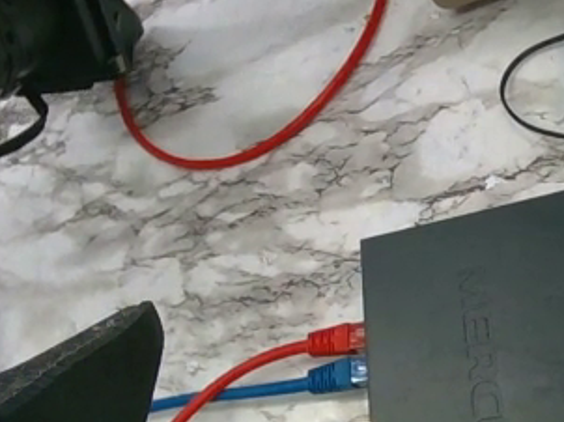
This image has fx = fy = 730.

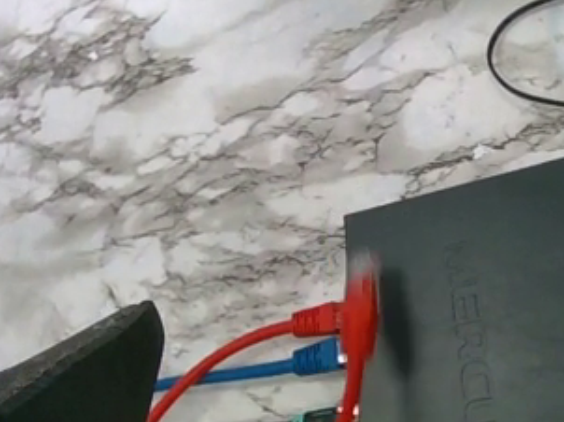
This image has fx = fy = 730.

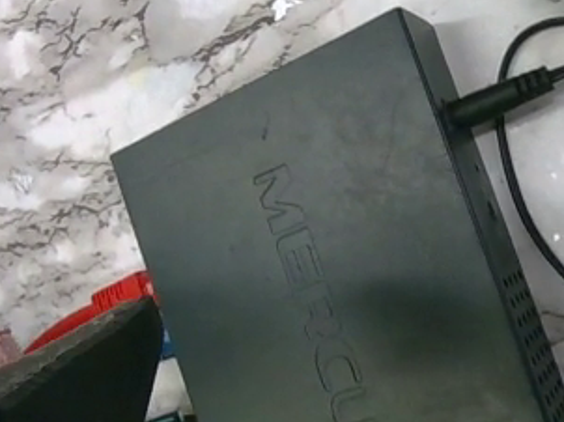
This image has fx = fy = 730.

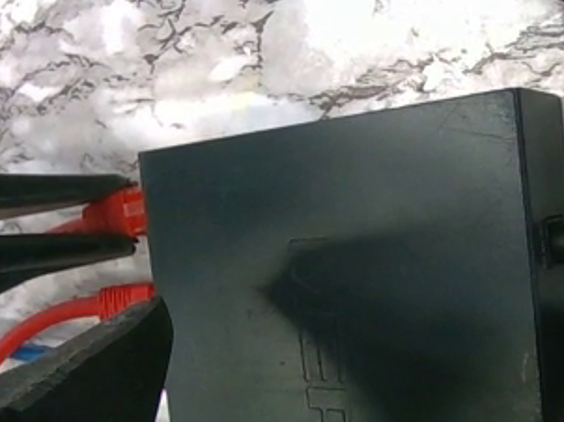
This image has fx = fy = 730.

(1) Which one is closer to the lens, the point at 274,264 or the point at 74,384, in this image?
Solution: point at 74,384
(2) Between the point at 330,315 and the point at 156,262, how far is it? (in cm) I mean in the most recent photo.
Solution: 5.0
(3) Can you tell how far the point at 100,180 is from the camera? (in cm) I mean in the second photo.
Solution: 45.0
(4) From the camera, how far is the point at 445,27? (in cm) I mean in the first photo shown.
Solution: 38.3
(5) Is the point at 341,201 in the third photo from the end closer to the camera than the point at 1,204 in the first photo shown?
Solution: Yes.
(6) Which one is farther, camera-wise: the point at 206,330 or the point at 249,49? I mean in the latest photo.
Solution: point at 249,49
